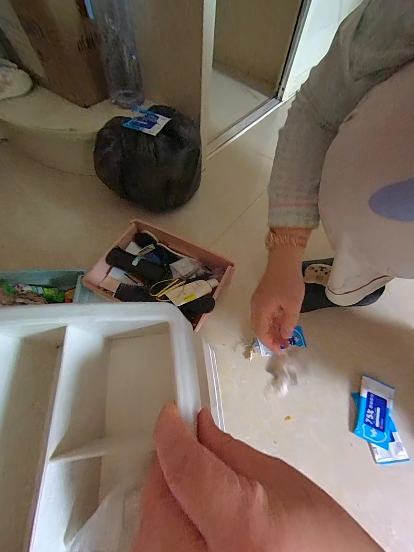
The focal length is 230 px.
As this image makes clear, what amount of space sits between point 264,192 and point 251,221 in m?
0.11

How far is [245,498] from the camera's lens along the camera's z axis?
9.3 cm

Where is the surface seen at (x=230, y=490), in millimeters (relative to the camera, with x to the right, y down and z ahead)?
(10, 88, 95)

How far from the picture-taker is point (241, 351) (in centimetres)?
47.1

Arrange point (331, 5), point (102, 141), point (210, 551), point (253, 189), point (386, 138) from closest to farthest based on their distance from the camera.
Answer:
point (210, 551) → point (386, 138) → point (102, 141) → point (253, 189) → point (331, 5)

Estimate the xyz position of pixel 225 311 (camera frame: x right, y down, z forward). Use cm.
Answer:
(4.0, 7.7, 49.8)

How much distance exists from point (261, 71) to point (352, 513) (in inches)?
59.91

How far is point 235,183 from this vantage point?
2.409 feet

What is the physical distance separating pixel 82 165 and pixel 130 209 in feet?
0.79

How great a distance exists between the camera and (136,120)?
51.3 centimetres

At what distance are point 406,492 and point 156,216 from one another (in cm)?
73.9

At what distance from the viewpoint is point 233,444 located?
13.9 centimetres

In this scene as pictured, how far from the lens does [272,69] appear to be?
1.13 metres

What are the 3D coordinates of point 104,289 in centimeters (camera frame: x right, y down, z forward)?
(-21.9, 2.9, 49.2)

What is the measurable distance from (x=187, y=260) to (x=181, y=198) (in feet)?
0.71

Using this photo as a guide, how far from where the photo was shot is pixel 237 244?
0.63m

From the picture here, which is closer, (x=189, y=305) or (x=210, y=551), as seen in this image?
(x=210, y=551)

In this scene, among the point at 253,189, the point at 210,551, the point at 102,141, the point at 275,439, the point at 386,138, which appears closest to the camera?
the point at 210,551

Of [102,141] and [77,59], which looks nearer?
[102,141]

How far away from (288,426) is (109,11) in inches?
41.05

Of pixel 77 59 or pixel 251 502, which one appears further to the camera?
pixel 77 59

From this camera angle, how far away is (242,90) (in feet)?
3.31

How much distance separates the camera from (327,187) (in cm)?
27.3
